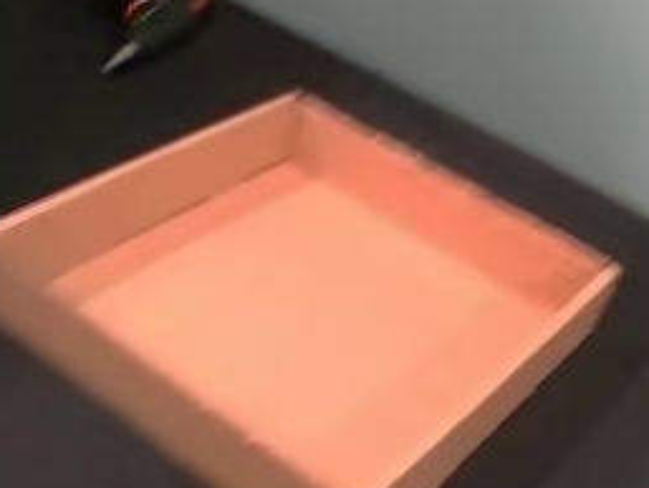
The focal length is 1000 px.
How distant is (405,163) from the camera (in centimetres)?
51.2

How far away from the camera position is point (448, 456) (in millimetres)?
380

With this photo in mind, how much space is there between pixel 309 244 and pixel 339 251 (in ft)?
0.052

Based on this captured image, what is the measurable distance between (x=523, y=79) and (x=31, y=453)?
0.664 metres

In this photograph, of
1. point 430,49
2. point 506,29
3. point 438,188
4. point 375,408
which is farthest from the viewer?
point 430,49

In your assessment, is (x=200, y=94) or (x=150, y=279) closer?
(x=150, y=279)

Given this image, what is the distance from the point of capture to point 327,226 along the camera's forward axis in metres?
0.518

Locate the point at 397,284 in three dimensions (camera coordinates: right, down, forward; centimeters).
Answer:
(3.6, 2.0, 48.8)

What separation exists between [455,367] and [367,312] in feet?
0.166

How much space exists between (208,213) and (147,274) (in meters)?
0.058

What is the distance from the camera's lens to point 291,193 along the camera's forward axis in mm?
537

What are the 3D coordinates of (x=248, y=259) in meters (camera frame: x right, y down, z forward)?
(-0.036, 0.008, 0.487)

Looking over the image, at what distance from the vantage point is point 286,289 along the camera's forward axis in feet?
1.553

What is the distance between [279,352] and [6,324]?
0.379 ft

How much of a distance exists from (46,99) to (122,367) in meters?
0.250

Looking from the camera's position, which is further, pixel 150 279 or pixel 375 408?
pixel 150 279

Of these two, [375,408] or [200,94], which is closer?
[375,408]

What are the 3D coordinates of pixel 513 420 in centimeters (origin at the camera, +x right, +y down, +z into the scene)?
(8.3, 7.7, 42.8)

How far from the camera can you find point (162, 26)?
2.083ft

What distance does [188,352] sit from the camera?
0.429 metres

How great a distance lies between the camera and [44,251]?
0.440m

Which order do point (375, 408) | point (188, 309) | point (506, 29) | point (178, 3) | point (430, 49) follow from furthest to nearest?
point (430, 49) → point (506, 29) → point (178, 3) → point (188, 309) → point (375, 408)

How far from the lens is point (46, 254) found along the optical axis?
17.40 inches
